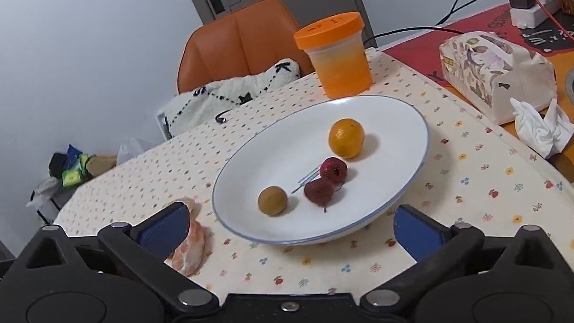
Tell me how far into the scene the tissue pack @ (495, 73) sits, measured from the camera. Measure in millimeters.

251mm

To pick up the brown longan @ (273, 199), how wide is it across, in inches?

1.1in

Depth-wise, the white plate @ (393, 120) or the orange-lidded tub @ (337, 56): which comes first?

the white plate

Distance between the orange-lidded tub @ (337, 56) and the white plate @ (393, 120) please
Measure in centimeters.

16.0cm

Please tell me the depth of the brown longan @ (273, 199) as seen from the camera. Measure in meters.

0.282m

